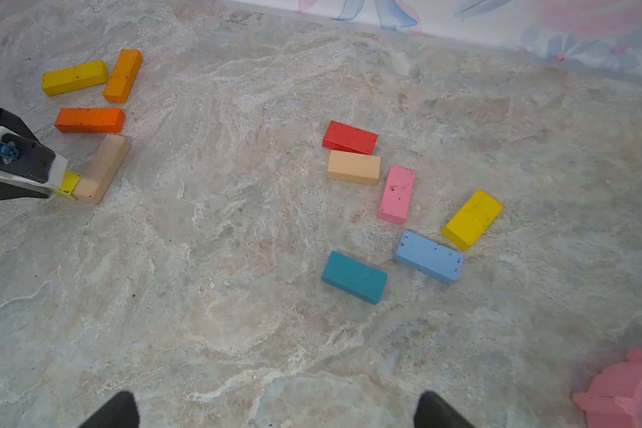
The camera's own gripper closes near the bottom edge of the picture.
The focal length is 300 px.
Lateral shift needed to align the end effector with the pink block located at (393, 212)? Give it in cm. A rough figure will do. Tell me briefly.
Just about 12 cm to the right.

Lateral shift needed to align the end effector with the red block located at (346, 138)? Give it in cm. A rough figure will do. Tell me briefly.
Just about 8 cm to the right.

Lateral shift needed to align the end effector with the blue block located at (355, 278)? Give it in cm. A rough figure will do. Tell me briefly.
Just about 7 cm to the right.

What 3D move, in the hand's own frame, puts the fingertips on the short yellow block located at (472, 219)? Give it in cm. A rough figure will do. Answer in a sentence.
You'd move 20 cm to the right, 4 cm down and 23 cm forward.

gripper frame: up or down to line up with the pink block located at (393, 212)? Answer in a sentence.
In the gripper frame, the vertical direction toward the pink block located at (393, 212) is down.

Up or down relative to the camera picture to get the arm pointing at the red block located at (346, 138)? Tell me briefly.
Up, in the camera frame.

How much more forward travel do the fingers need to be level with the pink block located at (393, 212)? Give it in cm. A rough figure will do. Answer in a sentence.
That'd be 24 cm.

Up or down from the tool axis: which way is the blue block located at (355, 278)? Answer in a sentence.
In the gripper frame, the vertical direction toward the blue block located at (355, 278) is down.

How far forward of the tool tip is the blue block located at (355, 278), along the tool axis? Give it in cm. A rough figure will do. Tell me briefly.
19 cm or so.

